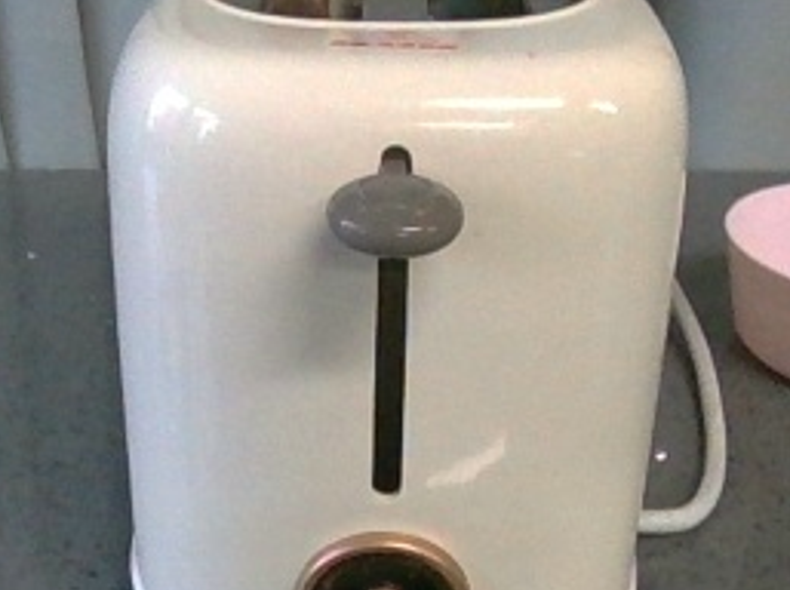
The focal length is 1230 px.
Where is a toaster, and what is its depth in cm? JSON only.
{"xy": [398, 219], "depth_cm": 21.5}
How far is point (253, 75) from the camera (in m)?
0.238
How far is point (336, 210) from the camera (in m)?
0.217
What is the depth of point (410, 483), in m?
0.265
